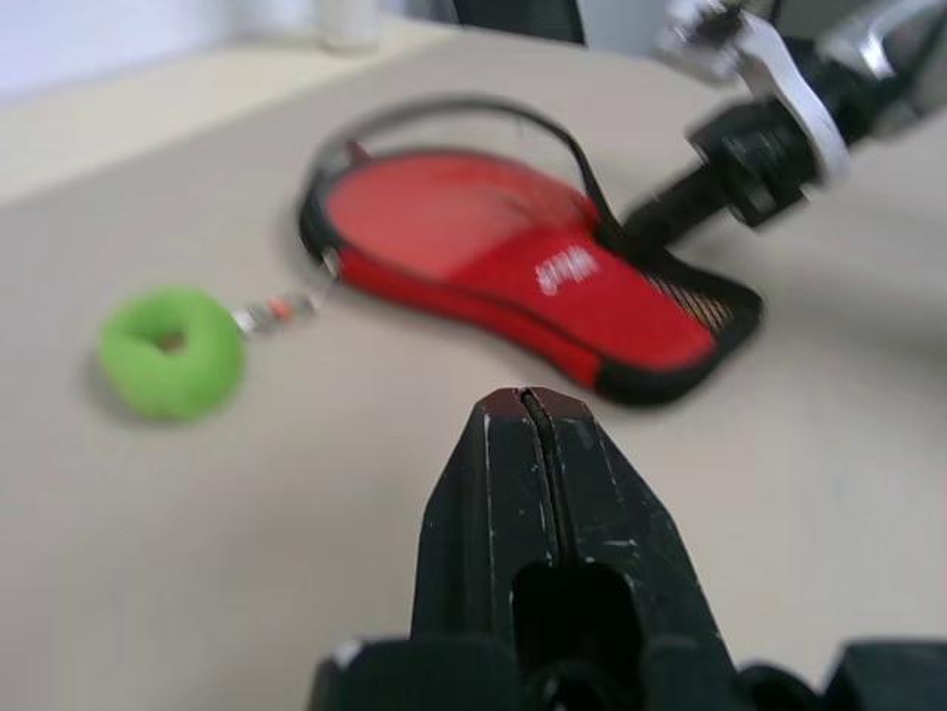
Tell me the distance between the camera and the fuzzy green charm.
The camera sees the fuzzy green charm at a depth of 10.0 in.
Looking at the fuzzy green charm, how wide is it?
For the fuzzy green charm, the width is 2.2 in.
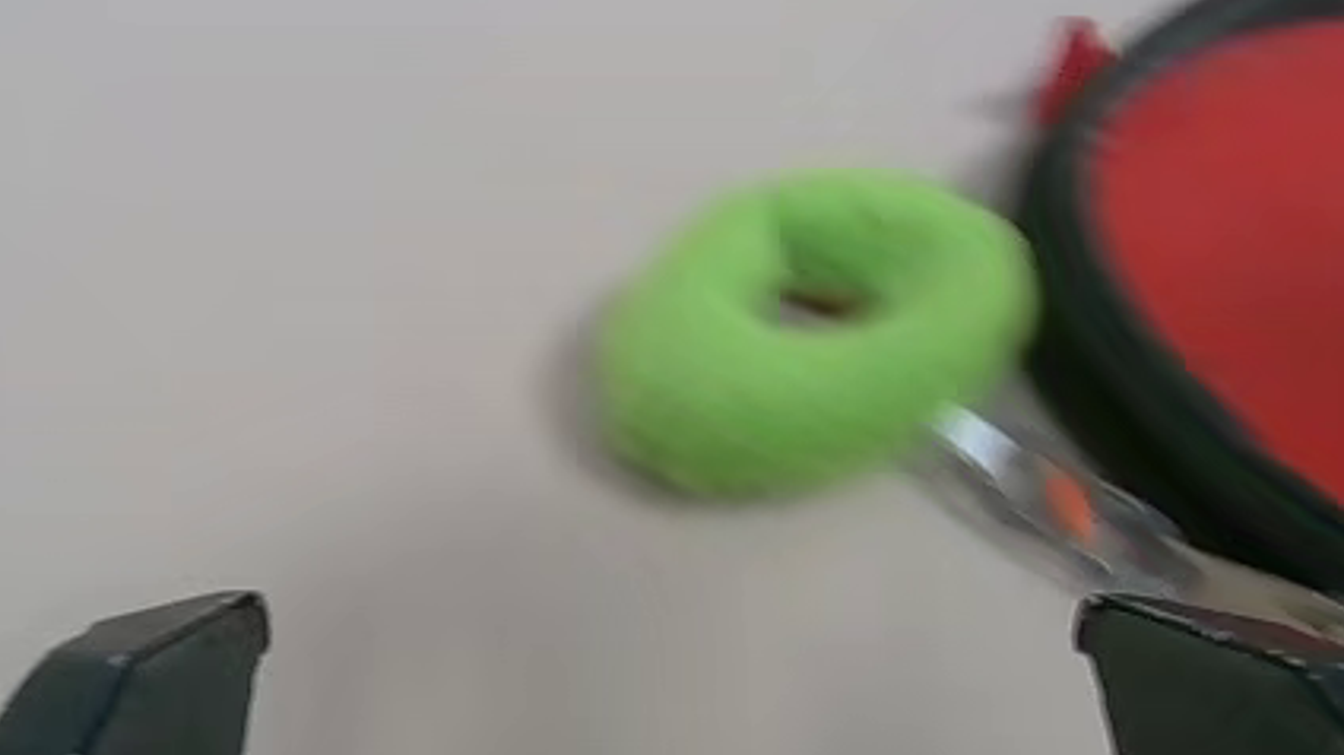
Tell me the distance between the camera and the fuzzy green charm.
The camera sees the fuzzy green charm at a depth of 7.4 in.
